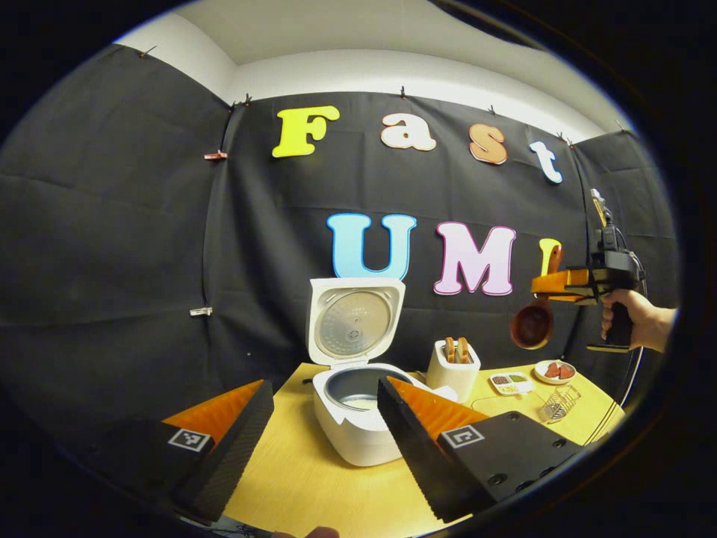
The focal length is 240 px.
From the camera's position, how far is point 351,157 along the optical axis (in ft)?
2.89

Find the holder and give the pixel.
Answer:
(453, 368)

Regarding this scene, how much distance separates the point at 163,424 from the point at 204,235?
38.06 inches

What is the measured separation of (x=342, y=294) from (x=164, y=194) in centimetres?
71.7

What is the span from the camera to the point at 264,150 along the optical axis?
88.4cm

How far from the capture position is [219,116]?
78.7 centimetres

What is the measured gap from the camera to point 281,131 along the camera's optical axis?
87.7 cm

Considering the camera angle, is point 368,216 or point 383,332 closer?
point 383,332

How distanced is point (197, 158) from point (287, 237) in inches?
22.02

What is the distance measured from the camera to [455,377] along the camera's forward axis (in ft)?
1.78

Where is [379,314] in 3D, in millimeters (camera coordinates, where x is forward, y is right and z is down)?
(592, 54, 128)

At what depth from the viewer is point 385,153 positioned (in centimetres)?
88.0

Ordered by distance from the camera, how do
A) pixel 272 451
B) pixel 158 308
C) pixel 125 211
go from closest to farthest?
pixel 272 451
pixel 125 211
pixel 158 308

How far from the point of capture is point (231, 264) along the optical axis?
874 mm

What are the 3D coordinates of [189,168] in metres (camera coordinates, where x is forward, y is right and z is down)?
(0.679, -0.635, -0.460)

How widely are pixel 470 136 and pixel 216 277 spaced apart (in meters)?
1.32

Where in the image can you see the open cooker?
[354,418]

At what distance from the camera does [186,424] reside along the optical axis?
63mm

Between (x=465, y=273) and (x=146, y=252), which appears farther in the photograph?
(x=465, y=273)

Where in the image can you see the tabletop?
[317,477]
